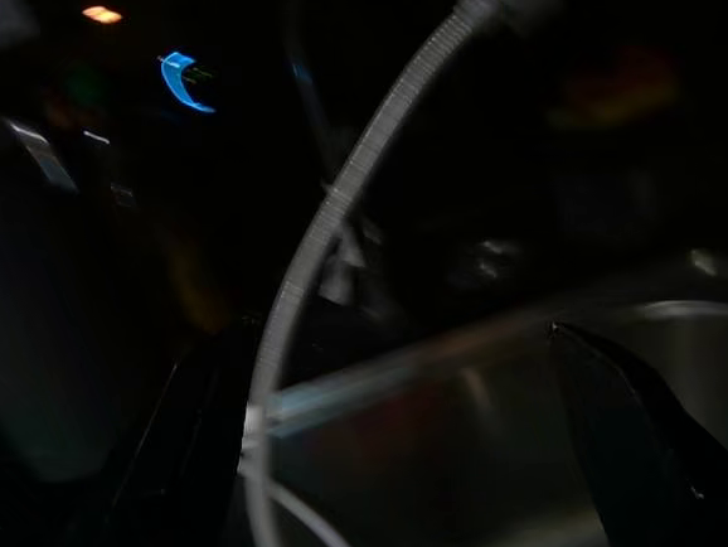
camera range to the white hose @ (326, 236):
30cm
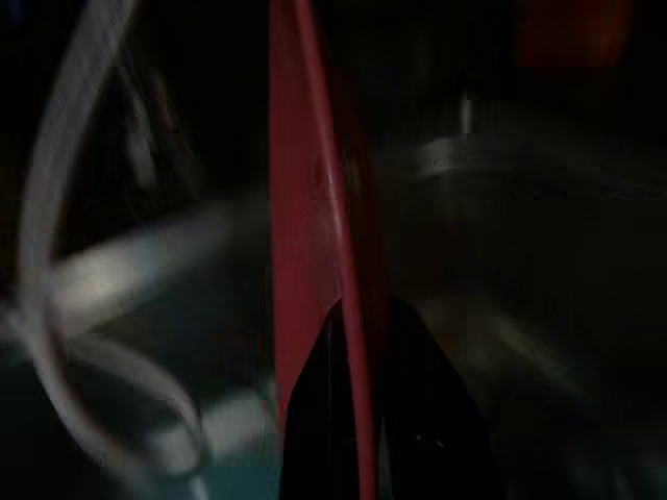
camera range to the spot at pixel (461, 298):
42cm
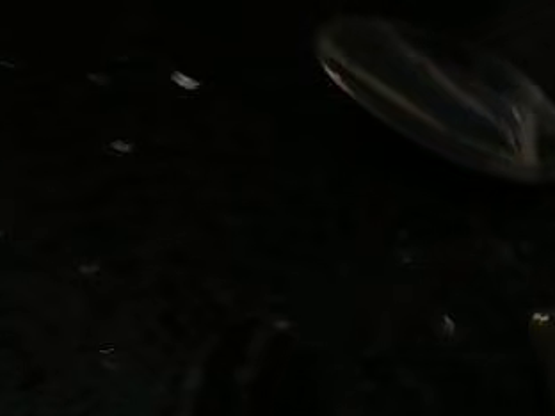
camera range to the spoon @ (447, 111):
17cm
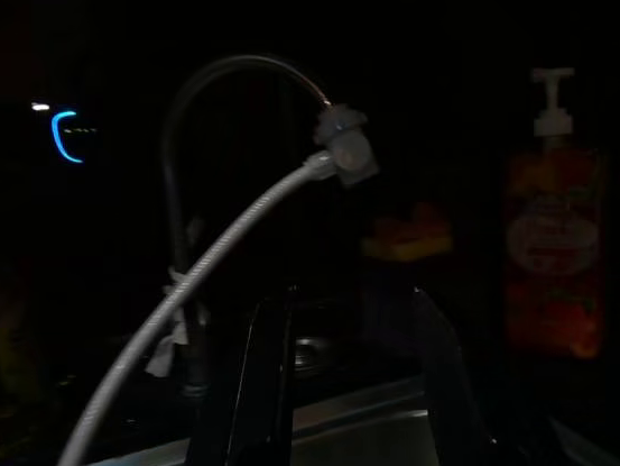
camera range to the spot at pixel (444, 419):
8cm
